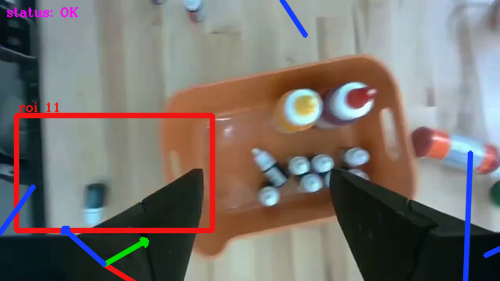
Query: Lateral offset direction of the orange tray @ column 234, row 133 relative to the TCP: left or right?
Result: left
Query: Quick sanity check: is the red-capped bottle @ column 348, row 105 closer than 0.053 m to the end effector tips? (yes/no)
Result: no
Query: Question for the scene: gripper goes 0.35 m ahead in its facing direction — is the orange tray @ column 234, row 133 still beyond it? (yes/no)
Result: no
